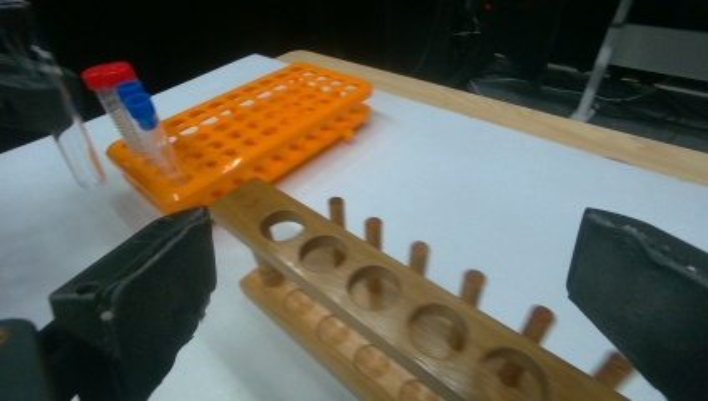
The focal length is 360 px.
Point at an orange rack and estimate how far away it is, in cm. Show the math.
Pixel: (244, 137)
Endpoints: (133, 186), (370, 84)
Apparent size = sqrt((370 - 133)^2 + (186 - 84)^2) = 258 px
Actual size: about 24.5 cm
Distance = focal length * actual size / apparent size = 360 * 24.5 / 258 = 34.2 cm
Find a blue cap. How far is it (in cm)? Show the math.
Pixel: (139, 104)
Endpoints: (134, 96), (151, 128)
Apparent size = sqrt((151 - 134)^2 + (128 - 96)^2) = 36 px
Actual size: about 2.3 cm
Distance = focal length * actual size / apparent size = 360 * 2.3 / 36 = 23.0 cm
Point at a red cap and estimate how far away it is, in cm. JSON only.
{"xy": [104, 76], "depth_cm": 24.9}
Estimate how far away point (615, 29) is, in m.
1.309
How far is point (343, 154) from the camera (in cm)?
37.8
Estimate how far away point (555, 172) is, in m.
0.336
